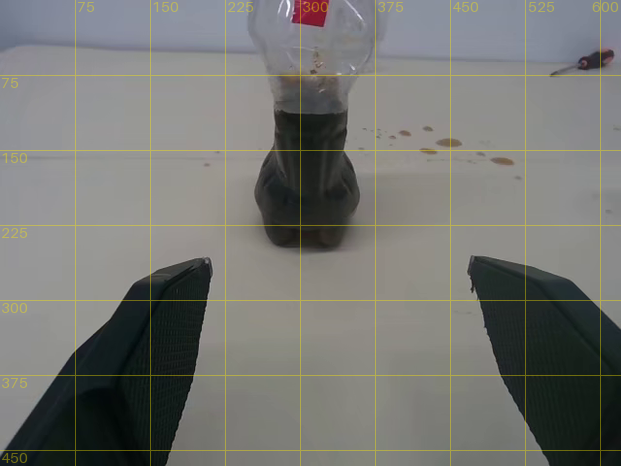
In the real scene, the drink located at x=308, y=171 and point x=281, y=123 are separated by 3 centimeters, point to point.
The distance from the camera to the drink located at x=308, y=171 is 19 centimeters.
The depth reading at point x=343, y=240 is 23 centimeters.
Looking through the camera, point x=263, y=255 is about 22 centimeters away.
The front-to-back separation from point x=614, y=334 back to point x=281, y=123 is 12 centimeters.
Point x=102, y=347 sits 6 centimeters from the camera.
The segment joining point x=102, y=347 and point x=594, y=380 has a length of 8 centimeters.
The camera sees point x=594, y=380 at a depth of 6 centimeters.
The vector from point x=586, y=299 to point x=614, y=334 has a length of 1 centimeter.
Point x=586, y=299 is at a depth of 7 centimeters.
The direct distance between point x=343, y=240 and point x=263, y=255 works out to 5 centimeters.
